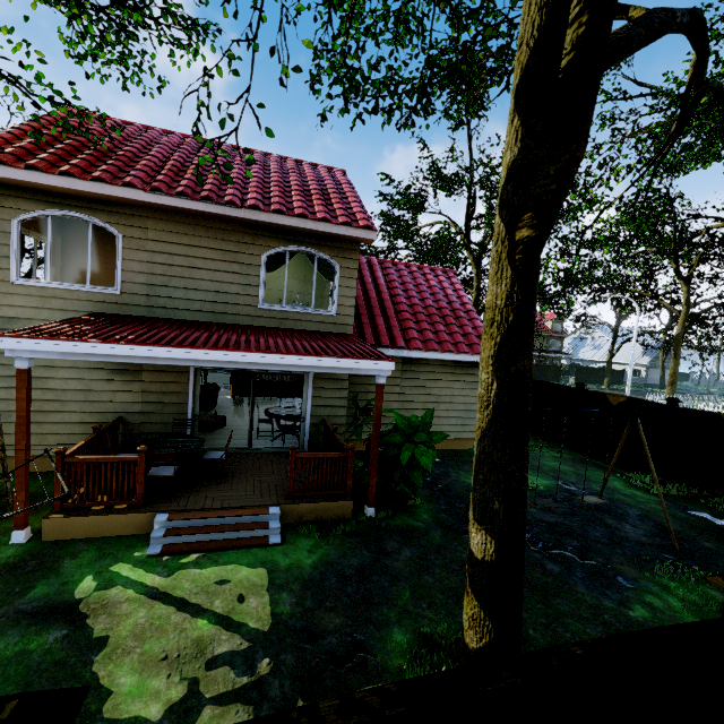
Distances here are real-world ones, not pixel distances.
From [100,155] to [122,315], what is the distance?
3786mm

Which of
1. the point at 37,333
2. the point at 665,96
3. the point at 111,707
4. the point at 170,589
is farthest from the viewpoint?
the point at 665,96

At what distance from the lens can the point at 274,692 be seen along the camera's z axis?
3.56 meters

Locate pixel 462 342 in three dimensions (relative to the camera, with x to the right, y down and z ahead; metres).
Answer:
(3.28, -0.65, 11.84)

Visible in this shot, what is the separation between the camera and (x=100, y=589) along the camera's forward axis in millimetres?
4715

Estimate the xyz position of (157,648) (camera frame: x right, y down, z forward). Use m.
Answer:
(-2.22, 3.12, 3.94)

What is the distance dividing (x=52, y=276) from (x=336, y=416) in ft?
28.5

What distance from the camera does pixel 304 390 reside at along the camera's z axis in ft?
31.6

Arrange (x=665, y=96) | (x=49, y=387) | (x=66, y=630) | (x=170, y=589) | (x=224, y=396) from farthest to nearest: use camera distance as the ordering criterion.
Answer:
1. (x=665, y=96)
2. (x=224, y=396)
3. (x=49, y=387)
4. (x=170, y=589)
5. (x=66, y=630)

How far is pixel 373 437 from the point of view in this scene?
7133 millimetres

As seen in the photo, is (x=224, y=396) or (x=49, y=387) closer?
(x=49, y=387)

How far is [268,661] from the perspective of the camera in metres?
3.90

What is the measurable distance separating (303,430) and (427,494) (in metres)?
3.56

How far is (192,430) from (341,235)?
614 cm

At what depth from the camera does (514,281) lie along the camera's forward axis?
277cm

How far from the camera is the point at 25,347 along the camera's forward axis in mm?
5168

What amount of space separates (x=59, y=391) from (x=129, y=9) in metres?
7.86

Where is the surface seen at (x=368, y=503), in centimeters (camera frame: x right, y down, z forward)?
(12, 283, 722)

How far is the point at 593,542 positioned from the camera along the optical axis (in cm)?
690

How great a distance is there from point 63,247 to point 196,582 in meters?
10.3

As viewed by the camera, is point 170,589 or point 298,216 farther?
point 298,216

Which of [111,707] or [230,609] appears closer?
[111,707]

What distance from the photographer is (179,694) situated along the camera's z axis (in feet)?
11.4
